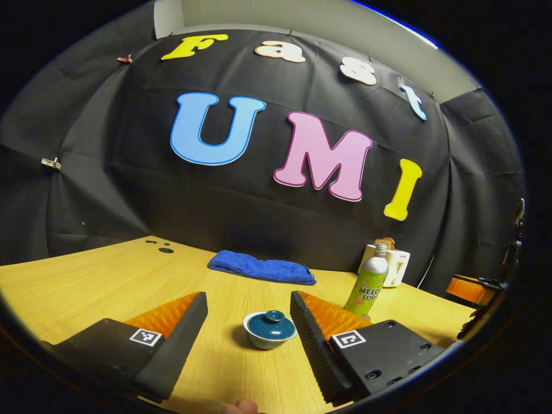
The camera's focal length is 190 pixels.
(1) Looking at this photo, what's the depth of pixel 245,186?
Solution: about 61.2 centimeters
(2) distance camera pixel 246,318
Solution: about 20.1 centimeters
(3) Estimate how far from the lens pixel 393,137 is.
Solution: about 65.4 centimeters
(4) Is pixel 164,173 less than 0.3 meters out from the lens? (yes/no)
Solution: no
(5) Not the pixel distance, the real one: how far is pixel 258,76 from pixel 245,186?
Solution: about 56.7 centimeters
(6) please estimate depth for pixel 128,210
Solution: about 55.3 centimeters
